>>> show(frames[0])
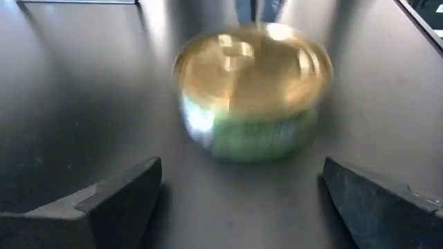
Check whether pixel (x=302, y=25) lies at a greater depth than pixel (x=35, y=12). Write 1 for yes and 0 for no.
0
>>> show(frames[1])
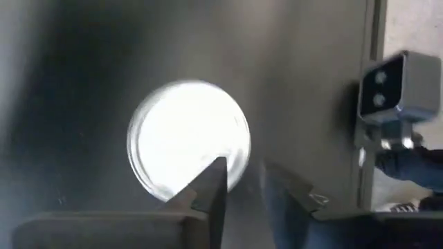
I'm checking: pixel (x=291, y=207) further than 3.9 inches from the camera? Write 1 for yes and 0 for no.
0
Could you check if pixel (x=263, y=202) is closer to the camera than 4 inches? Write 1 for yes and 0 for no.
0
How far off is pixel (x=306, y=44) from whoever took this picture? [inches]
7.9 inches
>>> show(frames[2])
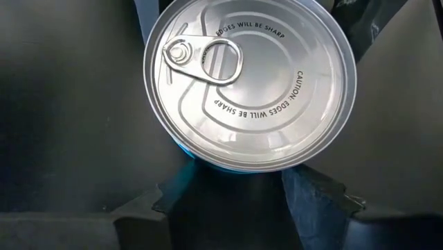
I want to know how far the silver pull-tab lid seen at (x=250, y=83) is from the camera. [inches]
3.4 inches
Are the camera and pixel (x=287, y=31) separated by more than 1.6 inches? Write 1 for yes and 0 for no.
1
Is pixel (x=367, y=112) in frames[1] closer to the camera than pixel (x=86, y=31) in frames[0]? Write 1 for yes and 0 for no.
1
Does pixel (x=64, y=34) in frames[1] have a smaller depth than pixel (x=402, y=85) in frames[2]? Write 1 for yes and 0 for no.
0
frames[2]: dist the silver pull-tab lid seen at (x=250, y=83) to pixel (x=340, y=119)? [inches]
1.4 inches
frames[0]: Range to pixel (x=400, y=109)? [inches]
5.5 inches
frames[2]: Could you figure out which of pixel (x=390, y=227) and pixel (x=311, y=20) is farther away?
pixel (x=311, y=20)
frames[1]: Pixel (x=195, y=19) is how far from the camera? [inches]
8.0 inches
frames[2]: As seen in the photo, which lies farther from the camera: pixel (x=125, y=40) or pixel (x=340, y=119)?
pixel (x=125, y=40)
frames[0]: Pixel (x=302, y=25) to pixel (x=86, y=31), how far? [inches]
9.0 inches
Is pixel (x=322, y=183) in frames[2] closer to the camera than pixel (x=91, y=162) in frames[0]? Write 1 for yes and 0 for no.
1
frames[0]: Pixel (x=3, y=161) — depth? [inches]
4.9 inches
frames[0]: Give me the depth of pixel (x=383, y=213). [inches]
2.8 inches
